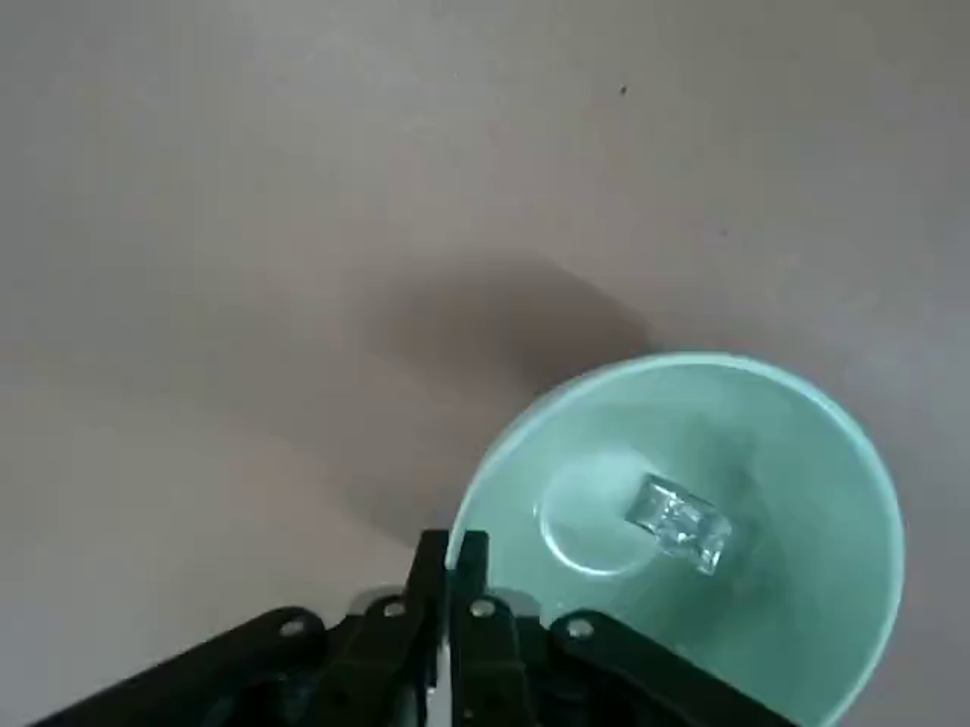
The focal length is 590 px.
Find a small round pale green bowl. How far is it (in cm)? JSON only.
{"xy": [793, 617], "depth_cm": 16.6}
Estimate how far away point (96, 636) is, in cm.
24.9
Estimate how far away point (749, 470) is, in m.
0.175
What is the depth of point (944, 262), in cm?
19.5
